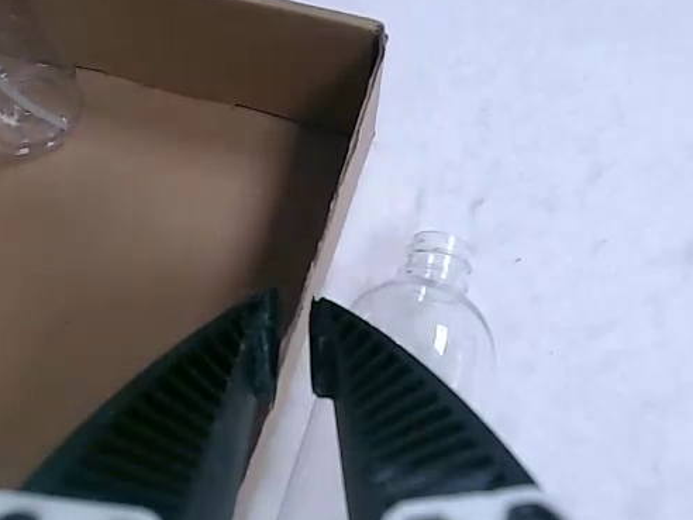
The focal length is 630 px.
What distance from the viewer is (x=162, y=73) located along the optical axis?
232 mm

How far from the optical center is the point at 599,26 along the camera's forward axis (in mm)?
282

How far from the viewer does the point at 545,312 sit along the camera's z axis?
21.7 cm

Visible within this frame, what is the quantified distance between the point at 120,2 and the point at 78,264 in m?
0.088

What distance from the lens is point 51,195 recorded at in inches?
8.56

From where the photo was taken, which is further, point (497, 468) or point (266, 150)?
point (266, 150)

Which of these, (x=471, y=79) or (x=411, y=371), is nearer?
(x=411, y=371)

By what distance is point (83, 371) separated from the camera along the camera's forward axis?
19.4 centimetres

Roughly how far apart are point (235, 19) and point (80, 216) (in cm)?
8.4

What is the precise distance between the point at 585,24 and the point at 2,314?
0.260m

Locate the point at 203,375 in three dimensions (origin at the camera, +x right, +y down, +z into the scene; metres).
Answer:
(-0.025, 0.020, 0.111)

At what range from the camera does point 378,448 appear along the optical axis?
95 mm

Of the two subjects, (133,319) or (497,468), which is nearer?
(497,468)

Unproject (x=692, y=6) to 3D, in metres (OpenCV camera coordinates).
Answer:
(0.155, -0.114, 0.289)

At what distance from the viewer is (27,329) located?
198mm

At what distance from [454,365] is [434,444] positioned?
114 millimetres

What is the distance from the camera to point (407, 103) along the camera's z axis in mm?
258
